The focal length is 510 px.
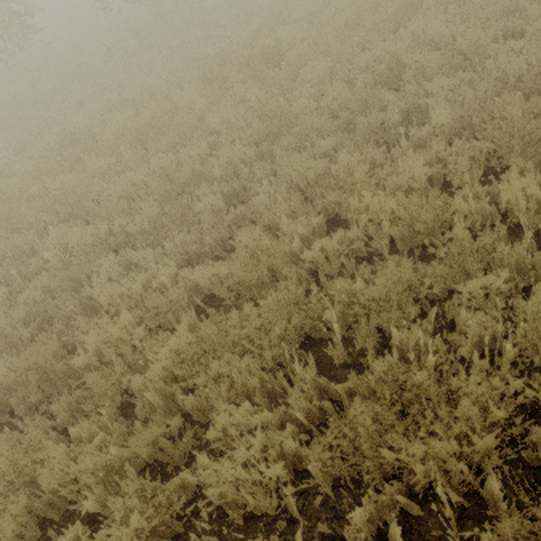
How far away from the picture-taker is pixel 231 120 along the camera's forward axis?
8.42m

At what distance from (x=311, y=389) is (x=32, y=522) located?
243 centimetres

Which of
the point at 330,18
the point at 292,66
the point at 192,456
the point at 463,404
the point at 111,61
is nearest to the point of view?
the point at 463,404

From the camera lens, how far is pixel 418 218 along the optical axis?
4839 millimetres

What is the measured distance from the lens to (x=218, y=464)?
125 inches

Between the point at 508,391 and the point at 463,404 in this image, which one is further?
the point at 508,391

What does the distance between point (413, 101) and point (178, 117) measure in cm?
404

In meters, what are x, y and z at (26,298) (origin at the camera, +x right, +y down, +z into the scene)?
(-2.78, 0.31, 6.24)

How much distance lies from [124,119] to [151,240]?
4.75 m

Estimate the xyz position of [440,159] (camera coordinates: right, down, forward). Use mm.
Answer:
(1988, -1295, 5726)

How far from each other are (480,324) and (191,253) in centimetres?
363

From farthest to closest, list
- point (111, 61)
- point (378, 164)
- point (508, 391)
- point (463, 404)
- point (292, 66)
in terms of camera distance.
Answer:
point (111, 61), point (292, 66), point (378, 164), point (508, 391), point (463, 404)

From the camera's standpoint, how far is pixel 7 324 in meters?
5.94

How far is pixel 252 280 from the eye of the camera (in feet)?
16.8

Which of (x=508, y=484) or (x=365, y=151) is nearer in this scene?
(x=508, y=484)

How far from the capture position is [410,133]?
6.16 meters

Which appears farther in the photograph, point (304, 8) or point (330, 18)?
point (304, 8)

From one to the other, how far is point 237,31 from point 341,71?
5.18 m

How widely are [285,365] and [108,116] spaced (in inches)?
390

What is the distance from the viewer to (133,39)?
19.1 m

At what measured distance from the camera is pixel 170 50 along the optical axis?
15.6m

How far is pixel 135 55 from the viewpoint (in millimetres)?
16063

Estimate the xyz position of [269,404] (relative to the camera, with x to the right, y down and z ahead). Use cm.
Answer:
(1, 105, 410)
